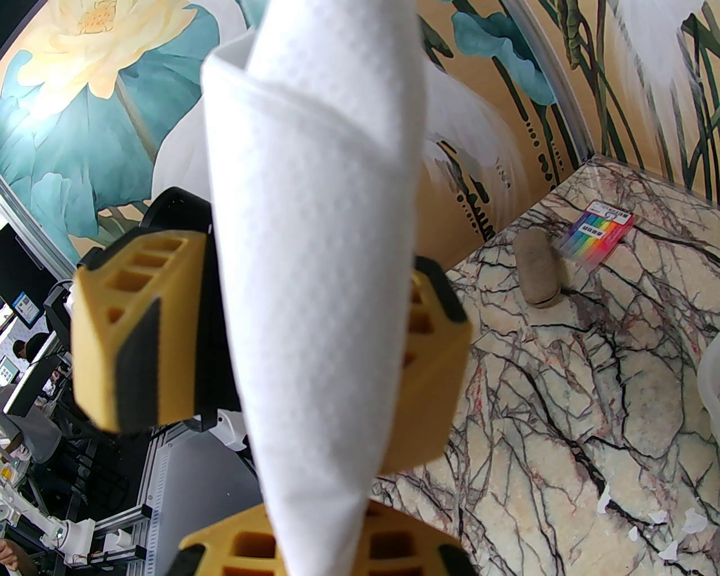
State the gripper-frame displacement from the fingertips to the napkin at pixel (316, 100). Roughly 0.3 cm to the left, 8.6 cm up and 1.1 cm back.
